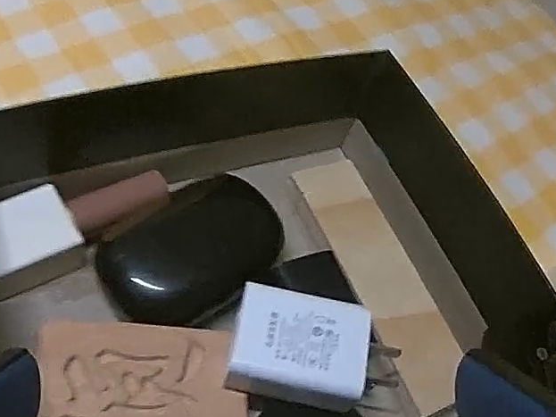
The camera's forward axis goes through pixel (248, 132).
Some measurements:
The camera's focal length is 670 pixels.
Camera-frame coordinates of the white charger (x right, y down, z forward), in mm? (18, 50, 219)
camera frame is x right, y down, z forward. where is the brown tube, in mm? (-51, 2, 266)
